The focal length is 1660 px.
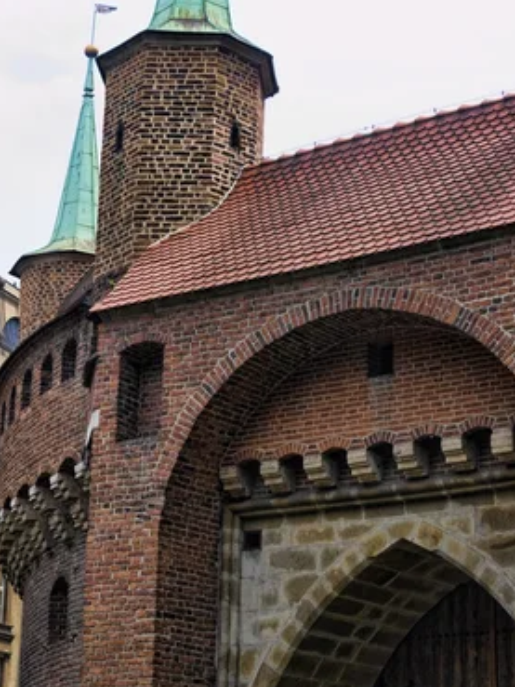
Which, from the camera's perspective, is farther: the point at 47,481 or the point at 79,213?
the point at 79,213

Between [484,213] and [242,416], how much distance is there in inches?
132

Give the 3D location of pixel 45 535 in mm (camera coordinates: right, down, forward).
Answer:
(-2551, 2306, 20025)

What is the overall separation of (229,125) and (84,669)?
6576 millimetres

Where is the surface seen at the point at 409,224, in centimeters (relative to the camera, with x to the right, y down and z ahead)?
(147, -114, 1591)

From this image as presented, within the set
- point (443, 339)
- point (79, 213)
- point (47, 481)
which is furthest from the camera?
point (79, 213)

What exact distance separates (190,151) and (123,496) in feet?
14.5

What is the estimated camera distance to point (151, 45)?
766 inches

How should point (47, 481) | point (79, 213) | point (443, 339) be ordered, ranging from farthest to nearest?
point (79, 213) > point (47, 481) > point (443, 339)

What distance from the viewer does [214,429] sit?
16.8 meters

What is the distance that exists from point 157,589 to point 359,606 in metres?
2.15

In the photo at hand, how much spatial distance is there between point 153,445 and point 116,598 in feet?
5.10

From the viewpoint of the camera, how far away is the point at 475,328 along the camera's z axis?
48.6 feet

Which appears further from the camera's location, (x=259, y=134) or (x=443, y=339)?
(x=259, y=134)

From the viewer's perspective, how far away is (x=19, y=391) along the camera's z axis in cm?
2127

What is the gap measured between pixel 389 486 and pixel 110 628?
10.0 ft

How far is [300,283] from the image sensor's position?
53.3ft

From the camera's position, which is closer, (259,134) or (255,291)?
(255,291)

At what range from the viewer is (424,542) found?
52.1ft

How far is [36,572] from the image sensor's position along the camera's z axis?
69.0 ft

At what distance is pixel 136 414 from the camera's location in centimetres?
1735

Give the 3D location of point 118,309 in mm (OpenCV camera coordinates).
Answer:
(-1453, -349, 17331)

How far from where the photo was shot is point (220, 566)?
16900 mm
